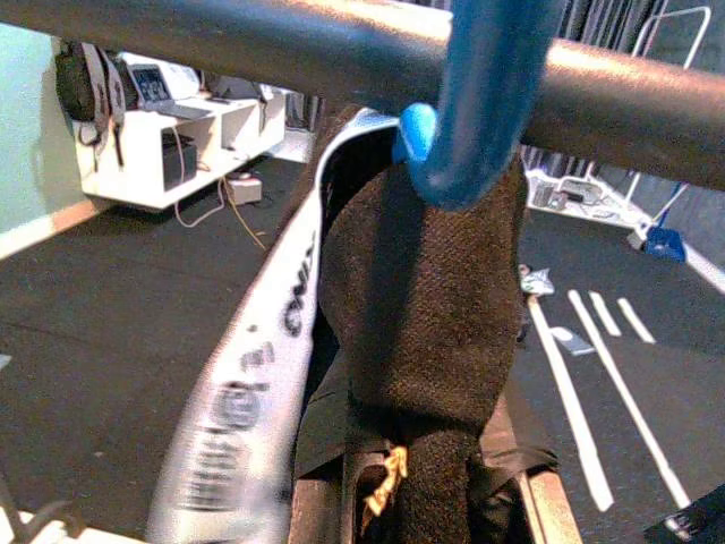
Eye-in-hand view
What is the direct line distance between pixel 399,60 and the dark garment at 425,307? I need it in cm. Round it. 6
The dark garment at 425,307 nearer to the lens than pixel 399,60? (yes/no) Yes.
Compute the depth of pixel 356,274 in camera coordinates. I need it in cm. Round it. 7
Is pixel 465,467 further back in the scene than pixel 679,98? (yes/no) No.
